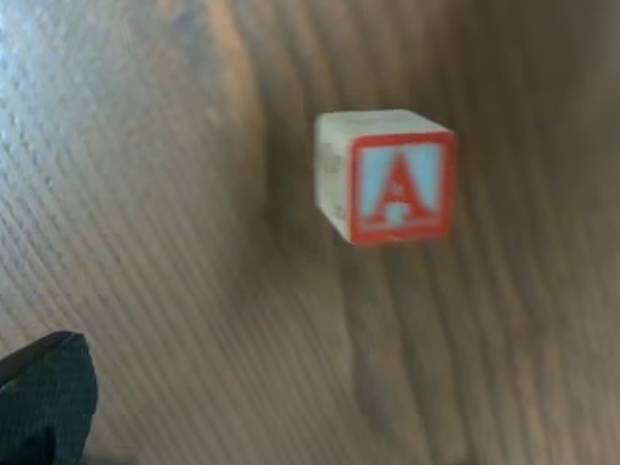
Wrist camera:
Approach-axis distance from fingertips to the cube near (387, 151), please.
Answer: 2.8 in.
